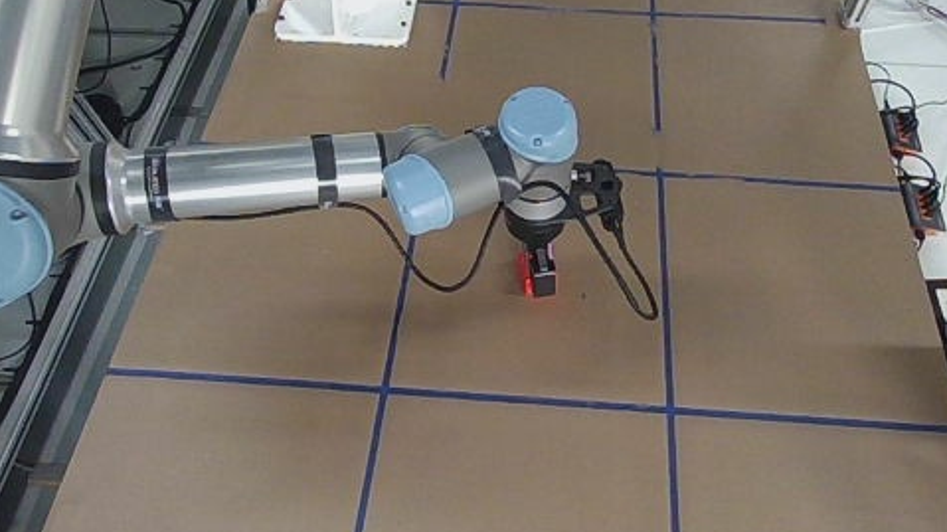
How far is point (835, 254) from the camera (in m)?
1.152
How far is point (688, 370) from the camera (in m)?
1.038
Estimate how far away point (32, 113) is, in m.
0.564
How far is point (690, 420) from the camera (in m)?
1.002
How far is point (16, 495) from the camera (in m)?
1.746
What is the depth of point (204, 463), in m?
0.967
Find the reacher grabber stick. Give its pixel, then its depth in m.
(924, 0), 1.648 m
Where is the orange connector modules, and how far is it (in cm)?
(920, 194), 129.3 cm
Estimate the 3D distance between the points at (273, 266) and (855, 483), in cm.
88.4
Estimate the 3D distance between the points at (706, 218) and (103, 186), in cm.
85.8
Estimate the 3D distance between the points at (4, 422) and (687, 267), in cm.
163.6
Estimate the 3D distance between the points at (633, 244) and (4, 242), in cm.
83.6
